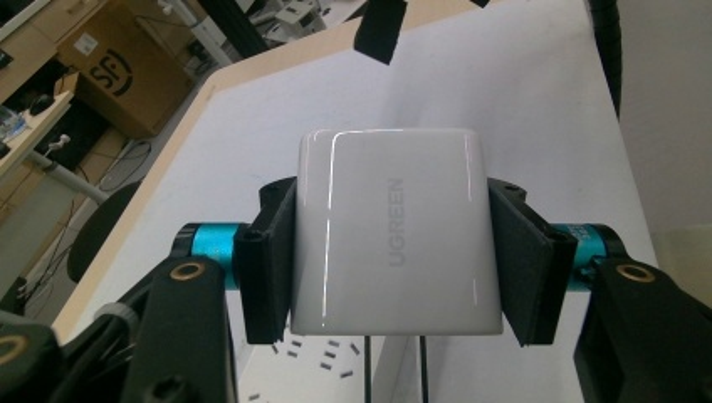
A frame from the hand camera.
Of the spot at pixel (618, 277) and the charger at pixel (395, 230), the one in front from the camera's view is the spot at pixel (618, 277).
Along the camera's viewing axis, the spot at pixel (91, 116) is 2260 millimetres out.
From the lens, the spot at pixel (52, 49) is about 2170 millimetres away.
